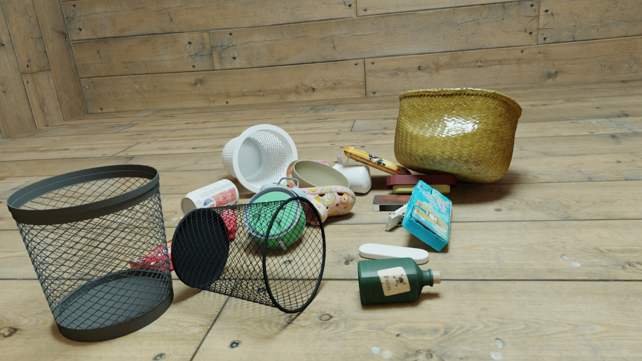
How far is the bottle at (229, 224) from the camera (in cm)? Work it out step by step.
Endpoints: (224, 209), (235, 237)
Physical size ≈ 6.9 cm
Apparent size = √((235 - 224)² + (237 - 209)²) = 30 px
Focal length ≈ 460 px
Depth = focal length · physical size / apparent size = 460 · 6.9 / 30 = 105.8 cm
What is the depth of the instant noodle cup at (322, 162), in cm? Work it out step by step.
Endpoints: (299, 183), (327, 162)
Physical size ≈ 9.9 cm
Apparent size = √((327 - 299)² + (183 - 162)²) = 35 px
Depth = focal length · physical size / apparent size = 460 · 9.9 / 35 = 130.1 cm
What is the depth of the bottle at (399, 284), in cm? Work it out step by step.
Endpoints: (358, 284), (440, 278)
Physical size ≈ 13.4 cm
Apparent size = √((440 - 358)² + (284 - 278)²) = 82 px
Depth = focal length · physical size / apparent size = 460 · 13.4 / 82 = 75.2 cm
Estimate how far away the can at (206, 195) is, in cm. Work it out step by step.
Endpoints: (180, 202), (237, 190)
Physical size ≈ 14.9 cm
Apparent size = √((237 - 180)² + (202 - 190)²) = 58 px
Depth = focal length · physical size / apparent size = 460 · 14.9 / 58 = 118.2 cm
